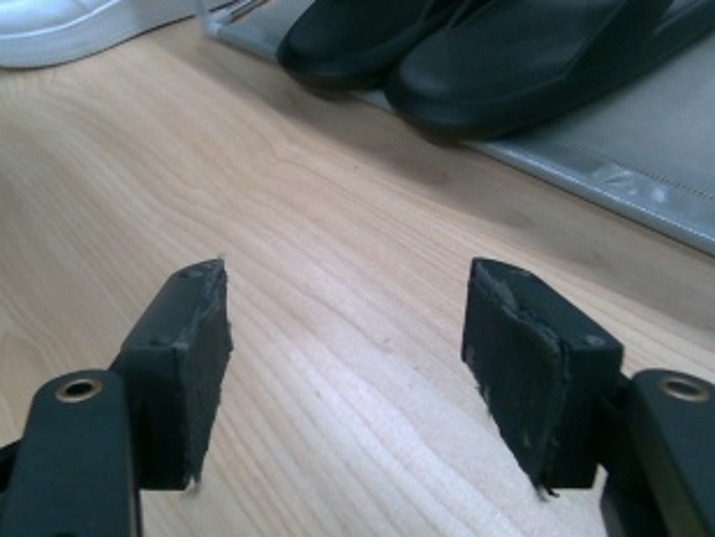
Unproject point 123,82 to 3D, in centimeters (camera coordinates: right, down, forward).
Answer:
(-18.6, -14.9, 38.3)

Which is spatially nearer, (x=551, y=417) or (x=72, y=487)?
(x=72, y=487)

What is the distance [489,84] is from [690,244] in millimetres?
115

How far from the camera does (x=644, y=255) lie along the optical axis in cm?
22.9

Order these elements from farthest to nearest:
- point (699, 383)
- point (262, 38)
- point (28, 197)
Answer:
point (262, 38), point (28, 197), point (699, 383)

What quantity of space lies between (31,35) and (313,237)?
0.337 m

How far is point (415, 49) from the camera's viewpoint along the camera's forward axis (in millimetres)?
288

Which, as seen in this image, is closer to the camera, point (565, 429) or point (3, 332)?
point (565, 429)

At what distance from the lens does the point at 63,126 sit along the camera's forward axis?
0.355 m

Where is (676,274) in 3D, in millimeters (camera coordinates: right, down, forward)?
(131, 2, 222)

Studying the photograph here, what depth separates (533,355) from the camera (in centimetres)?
7.9

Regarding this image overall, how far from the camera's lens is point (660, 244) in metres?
0.232

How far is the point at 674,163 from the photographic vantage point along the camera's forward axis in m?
0.254

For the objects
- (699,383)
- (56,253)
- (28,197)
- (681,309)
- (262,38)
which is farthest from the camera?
(262,38)

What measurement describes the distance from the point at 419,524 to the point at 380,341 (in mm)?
72

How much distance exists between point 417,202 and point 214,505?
0.170 m

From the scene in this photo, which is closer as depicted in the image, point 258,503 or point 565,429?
point 565,429

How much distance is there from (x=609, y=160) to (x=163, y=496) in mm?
253

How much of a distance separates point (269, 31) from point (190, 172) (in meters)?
0.156

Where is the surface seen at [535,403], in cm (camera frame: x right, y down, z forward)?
(2.7, 2.1, 8.0)

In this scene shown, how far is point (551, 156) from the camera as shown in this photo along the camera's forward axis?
10.37 inches

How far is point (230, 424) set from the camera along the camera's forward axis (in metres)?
0.200

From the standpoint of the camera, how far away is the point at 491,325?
9.2 cm
